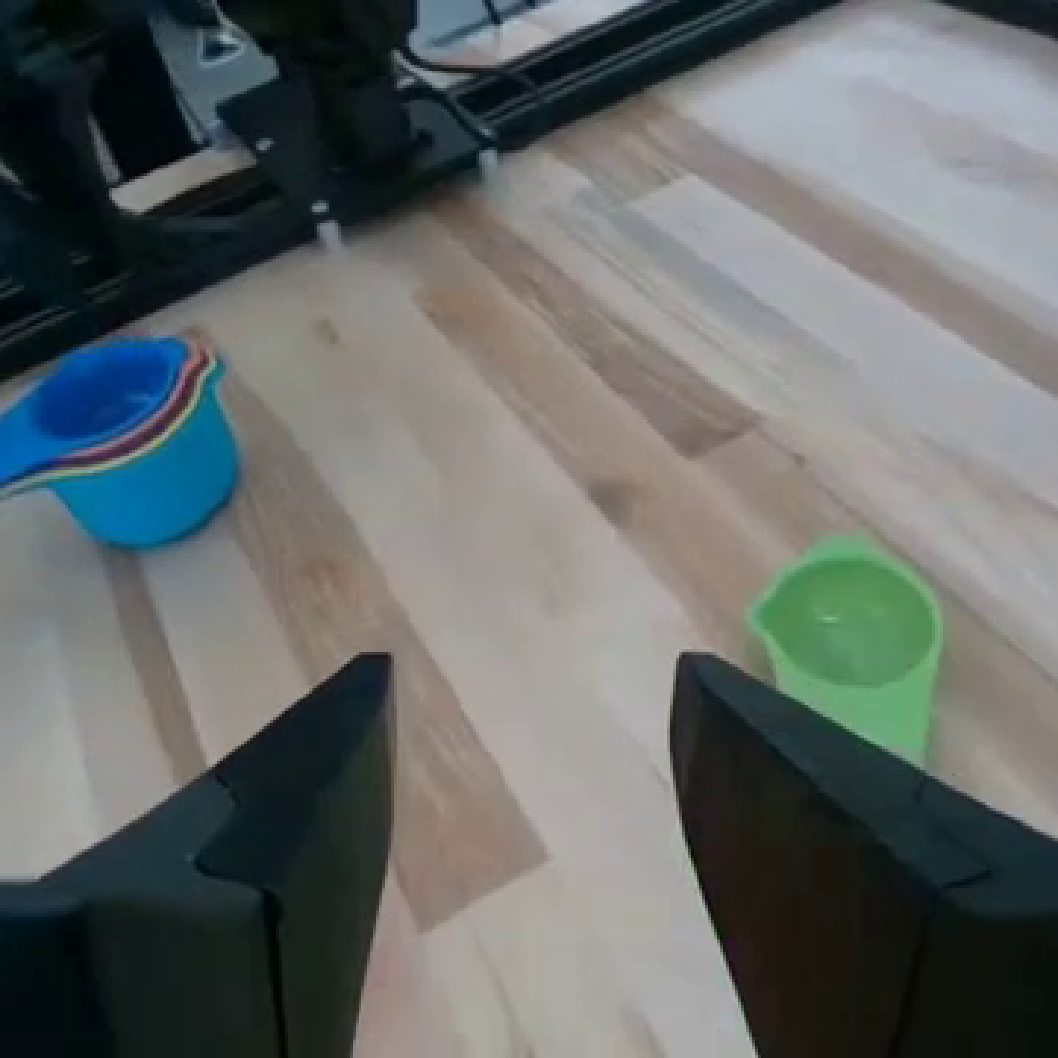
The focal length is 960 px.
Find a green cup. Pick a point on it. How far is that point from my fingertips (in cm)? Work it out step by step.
Where the fingertips would meet: at (545, 699), depth ≈ 10.9 cm
Green cup: at (841, 618), depth ≈ 31.2 cm
Forward = object depth − fingertip depth = 31.2 − 10.9 = 20.3 cm
Right of the fingertips ≈ 11.7 cm
Down from the fingertips ≈ 0.8 cm
Distance = √(forward² + right² + down²) = √(20.3² + 11.7² + 0.8²) = 23.4 cm
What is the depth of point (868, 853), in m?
0.066
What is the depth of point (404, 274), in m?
0.525
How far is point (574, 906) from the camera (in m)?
0.284
